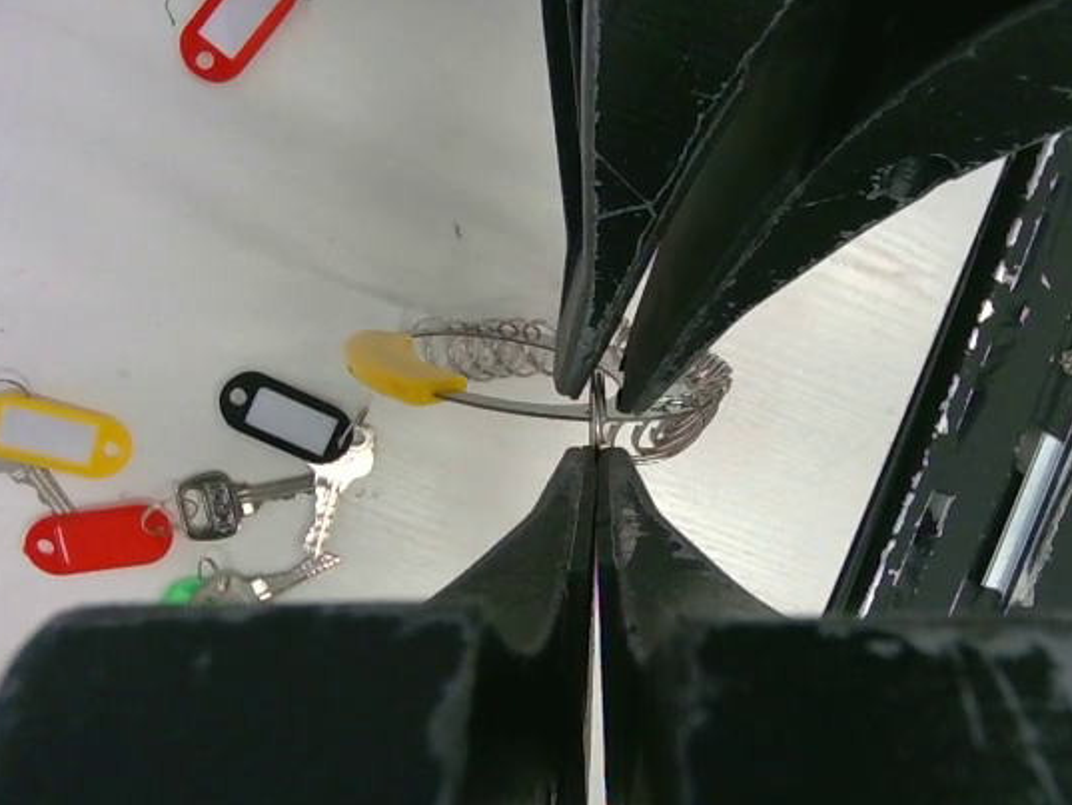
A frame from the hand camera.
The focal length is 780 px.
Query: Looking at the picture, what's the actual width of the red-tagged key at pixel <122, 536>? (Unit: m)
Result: Somewhere near 0.021m.
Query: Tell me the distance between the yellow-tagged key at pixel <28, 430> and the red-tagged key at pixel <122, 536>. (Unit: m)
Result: About 0.047m.
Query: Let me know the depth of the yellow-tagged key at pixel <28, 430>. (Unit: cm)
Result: 26.2cm, roughly.
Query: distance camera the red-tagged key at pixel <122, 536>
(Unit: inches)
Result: Looks like 10.6in.
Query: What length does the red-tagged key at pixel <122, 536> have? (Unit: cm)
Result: I make the red-tagged key at pixel <122, 536> about 5.0cm.
